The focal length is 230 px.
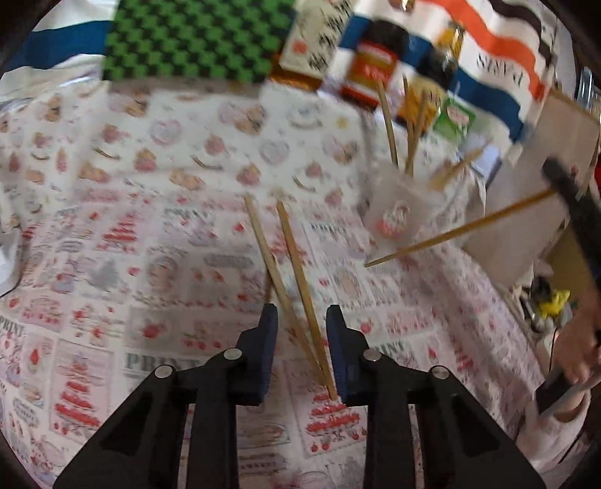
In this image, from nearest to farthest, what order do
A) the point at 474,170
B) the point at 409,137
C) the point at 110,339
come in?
the point at 110,339
the point at 409,137
the point at 474,170

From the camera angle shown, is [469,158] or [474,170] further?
[474,170]

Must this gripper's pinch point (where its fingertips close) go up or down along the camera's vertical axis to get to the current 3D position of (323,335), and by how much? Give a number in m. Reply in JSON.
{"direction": "down", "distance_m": 0.032}

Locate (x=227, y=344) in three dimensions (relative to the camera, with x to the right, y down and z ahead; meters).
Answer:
(-0.050, 0.065, 0.146)

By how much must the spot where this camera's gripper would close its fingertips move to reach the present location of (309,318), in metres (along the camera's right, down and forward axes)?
(0.009, 0.020, 0.052)

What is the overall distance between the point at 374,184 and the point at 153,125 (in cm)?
31.3

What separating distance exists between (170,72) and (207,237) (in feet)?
0.559

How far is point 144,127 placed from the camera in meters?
0.181

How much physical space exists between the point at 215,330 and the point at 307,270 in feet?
0.351

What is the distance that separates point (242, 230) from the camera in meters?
0.239

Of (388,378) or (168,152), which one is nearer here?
(388,378)

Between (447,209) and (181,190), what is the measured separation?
0.490 metres

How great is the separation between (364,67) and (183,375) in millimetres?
351

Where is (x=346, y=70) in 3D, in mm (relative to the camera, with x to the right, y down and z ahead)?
(66, -254, 247)

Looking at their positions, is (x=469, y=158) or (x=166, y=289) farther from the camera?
(x=469, y=158)

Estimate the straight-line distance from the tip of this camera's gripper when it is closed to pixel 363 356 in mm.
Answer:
60

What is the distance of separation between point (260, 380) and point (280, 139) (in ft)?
0.821

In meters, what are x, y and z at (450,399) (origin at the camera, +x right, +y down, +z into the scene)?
(0.048, 0.047, 0.049)

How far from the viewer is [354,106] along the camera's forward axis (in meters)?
0.251

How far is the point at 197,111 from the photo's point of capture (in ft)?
0.633

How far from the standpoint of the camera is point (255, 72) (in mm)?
166

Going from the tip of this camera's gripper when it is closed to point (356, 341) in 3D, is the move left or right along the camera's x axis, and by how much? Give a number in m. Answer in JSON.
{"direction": "right", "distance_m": 0.024}

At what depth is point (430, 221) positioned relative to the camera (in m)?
0.448

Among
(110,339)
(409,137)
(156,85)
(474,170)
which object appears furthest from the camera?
(474,170)

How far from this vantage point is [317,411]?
128mm

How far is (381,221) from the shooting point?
0.297 metres

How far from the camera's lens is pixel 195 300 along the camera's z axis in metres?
0.161
